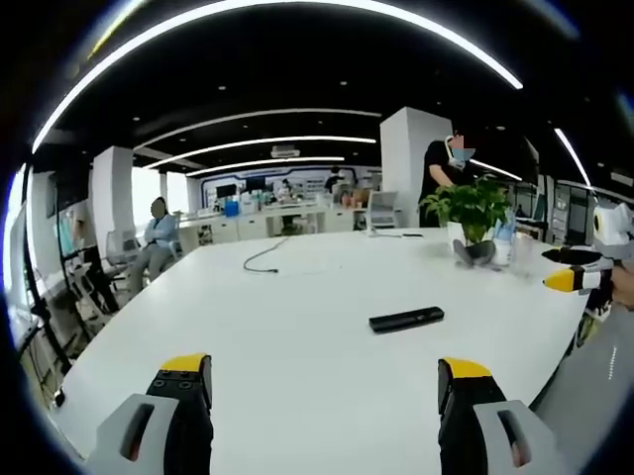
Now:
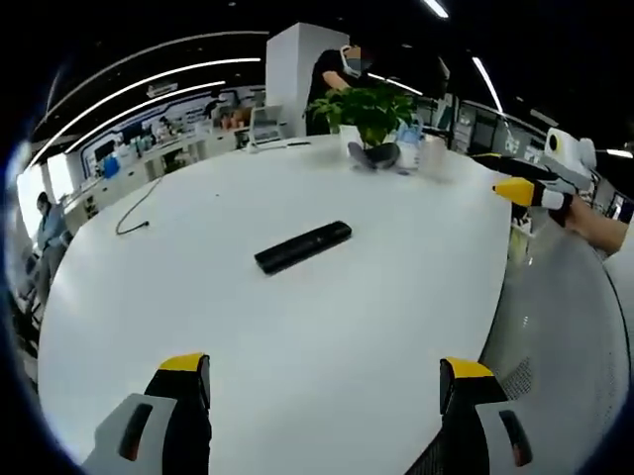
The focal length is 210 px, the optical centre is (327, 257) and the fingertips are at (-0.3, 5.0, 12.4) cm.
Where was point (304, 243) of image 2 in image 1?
[407, 317]
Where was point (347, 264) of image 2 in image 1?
[436, 338]
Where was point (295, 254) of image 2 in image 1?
[400, 324]
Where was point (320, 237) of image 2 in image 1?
[420, 316]
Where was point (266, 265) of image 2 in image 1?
[377, 327]
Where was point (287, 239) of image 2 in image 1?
[396, 313]
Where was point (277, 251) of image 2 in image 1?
[387, 319]
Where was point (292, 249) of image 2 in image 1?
[398, 320]
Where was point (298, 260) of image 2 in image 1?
[401, 328]
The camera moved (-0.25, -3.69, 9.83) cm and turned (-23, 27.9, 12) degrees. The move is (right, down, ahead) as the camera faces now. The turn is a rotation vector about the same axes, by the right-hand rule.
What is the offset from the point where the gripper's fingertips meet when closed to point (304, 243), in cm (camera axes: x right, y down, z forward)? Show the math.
In image 1: (407, 317)
Lens distortion: too large to triangulate
Depth ≈ 29.6 cm
Right of the camera ≈ -3.4 cm
Down from the camera ≈ -1.9 cm
Offset = (right, down, depth) − fingertips = (-3.4, -1.9, 29.6) − (-0.3, 5.0, 12.4) = (-3.1, -6.9, 17.2) cm
Between the fingers? no
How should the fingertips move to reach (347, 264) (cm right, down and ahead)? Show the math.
In image 1: (436, 338)
Lens distortion: too large to triangulate
Depth ≈ 28.3 cm
Right of the camera = (x − centre x) × depth / focal length = (347 − 327) × 28.3 / 210 = 2.7 cm
Down from the camera = (y − centre y) × depth / focal length = (264 − 257) × 28.3 / 210 = 0.9 cm
Offset = (right, down, depth) − fingertips = (2.7, 0.9, 28.3) − (-0.3, 5.0, 12.4) = (3.0, -4.1, 15.9) cm
Between the fingers? no
